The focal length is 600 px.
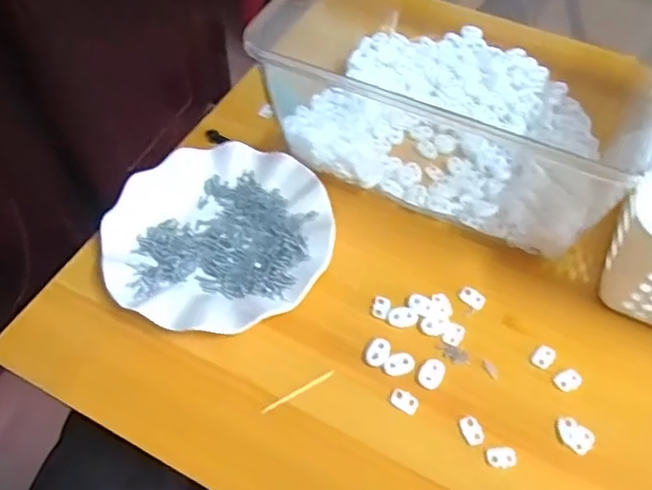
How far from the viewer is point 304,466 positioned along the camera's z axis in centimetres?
40.8

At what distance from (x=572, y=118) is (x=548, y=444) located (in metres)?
0.310

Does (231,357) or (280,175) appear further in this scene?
(280,175)

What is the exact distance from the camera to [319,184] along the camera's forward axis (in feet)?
1.685

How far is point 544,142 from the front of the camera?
1.790ft

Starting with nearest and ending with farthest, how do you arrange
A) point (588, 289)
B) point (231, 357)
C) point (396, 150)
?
point (231, 357) → point (588, 289) → point (396, 150)

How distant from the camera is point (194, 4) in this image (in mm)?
944

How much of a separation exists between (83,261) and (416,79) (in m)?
0.359

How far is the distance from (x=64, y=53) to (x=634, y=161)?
688 millimetres

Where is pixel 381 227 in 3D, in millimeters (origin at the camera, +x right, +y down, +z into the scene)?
(48, -15, 515)

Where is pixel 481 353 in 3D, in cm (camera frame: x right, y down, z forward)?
(11.7, 8.2, 45.1)

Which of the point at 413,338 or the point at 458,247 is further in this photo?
the point at 458,247

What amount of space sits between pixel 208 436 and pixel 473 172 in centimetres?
32.1

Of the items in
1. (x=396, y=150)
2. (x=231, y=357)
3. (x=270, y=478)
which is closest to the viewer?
(x=270, y=478)

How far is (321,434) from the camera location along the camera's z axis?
42.0 centimetres

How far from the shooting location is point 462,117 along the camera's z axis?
22.82 inches

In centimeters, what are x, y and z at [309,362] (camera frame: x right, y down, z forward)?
(-1.2, 8.7, 44.4)

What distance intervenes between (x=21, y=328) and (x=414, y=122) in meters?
0.388

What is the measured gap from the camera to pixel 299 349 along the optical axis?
0.447m

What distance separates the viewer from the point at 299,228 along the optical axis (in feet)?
1.641

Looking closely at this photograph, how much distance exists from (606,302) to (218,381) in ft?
0.996

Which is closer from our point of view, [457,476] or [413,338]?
[457,476]

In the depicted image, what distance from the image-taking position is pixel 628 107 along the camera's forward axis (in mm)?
568
